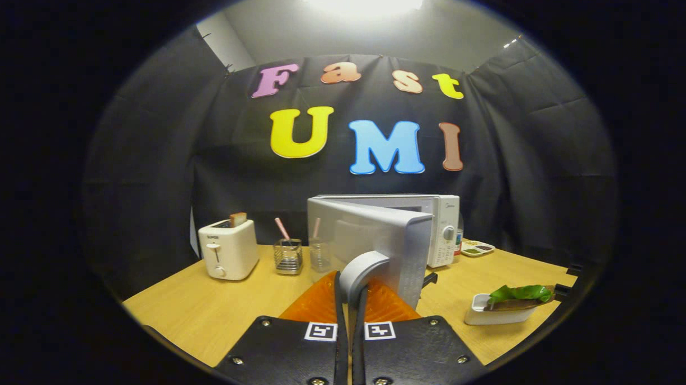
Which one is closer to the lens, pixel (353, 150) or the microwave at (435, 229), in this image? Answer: The microwave at (435, 229).
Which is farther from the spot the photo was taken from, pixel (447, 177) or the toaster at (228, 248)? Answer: Pixel (447, 177).
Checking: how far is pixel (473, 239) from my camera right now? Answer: 80.3 centimeters.
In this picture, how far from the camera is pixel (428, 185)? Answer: 80.3 centimeters.
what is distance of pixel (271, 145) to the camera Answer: 77.7 centimeters.
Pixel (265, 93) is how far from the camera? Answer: 80.5 centimeters.
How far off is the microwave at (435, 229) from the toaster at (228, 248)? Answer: 53.3 centimeters.
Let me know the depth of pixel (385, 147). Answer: 79.1 centimeters.
